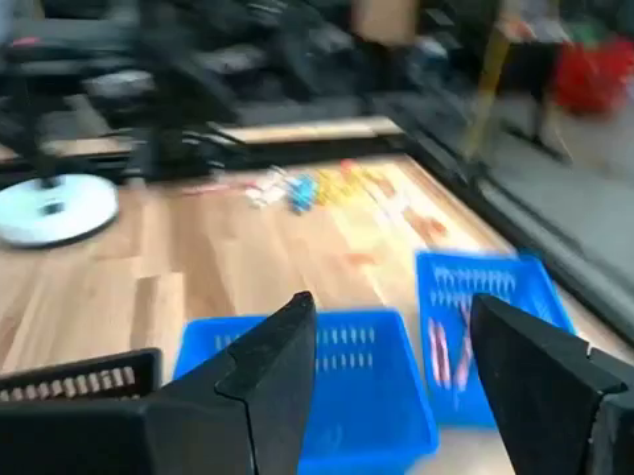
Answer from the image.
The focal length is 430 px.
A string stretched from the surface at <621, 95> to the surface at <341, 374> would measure 438.4 centimeters.
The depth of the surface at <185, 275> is 44.4 centimeters.
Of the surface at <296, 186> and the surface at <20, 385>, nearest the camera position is the surface at <20, 385>.
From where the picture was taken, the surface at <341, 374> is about 33.5 centimeters away.
